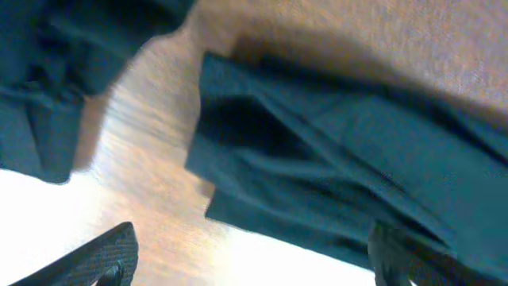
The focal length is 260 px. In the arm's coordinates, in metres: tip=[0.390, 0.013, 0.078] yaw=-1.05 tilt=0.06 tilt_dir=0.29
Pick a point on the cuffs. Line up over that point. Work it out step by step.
Cuffs: pixel (237, 159)
Spot straight below the gripper: (251, 154)
Offset right in the picture: about -0.009 m
Offset up in the picture: about -0.004 m
Picture right, in the arm's axes = (cos(yaw), sin(yaw)) = (cos(-1.05), sin(-1.05)) = (0.498, -0.867)
Picture up, in the arm's axes = (-sin(yaw), cos(yaw)) = (0.867, 0.498)
Move = offset right * picture right + offset up * picture up = -0.009 * (0.498, -0.867) + (-0.004) * (0.867, 0.498) = (-0.008, 0.006) m
Goal = tip + move = (0.390, 0.013) + (-0.008, 0.006) = (0.382, 0.019) m
Distance to move = sqrt((-0.008)^2 + 0.006^2) = 0.010 m
Lined up to begin with (within 0.02 m)? 0.010 < 0.02, so yes
